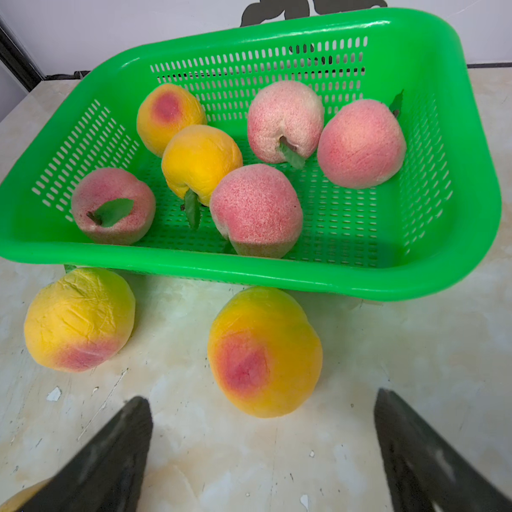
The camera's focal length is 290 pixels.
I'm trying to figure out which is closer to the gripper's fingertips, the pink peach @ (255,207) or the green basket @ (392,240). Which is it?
pink peach
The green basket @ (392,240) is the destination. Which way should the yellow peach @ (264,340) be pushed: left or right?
right
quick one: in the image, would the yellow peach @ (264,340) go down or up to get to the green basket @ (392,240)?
up
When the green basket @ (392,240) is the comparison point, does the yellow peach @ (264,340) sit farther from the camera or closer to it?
closer
